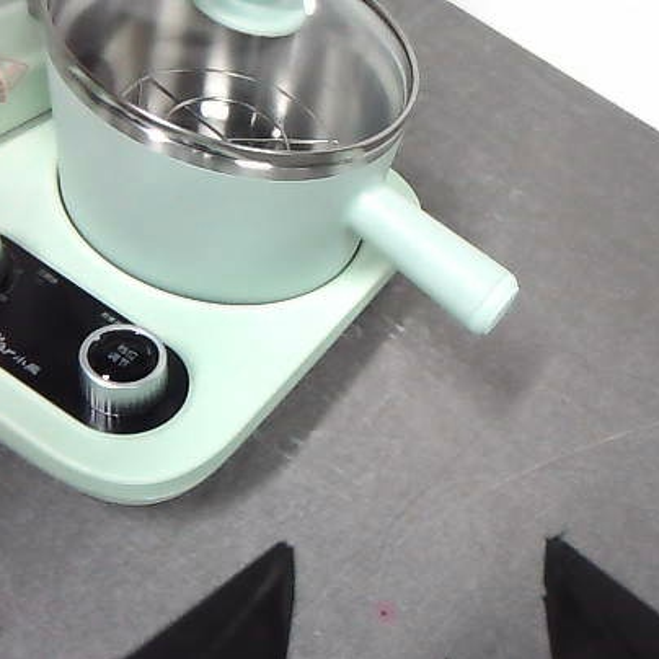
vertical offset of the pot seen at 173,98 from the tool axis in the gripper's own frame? up: 7.4 centimeters
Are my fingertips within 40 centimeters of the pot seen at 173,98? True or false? true
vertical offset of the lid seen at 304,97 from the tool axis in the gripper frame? up: 7.5 centimeters
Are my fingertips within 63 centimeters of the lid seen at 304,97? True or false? true
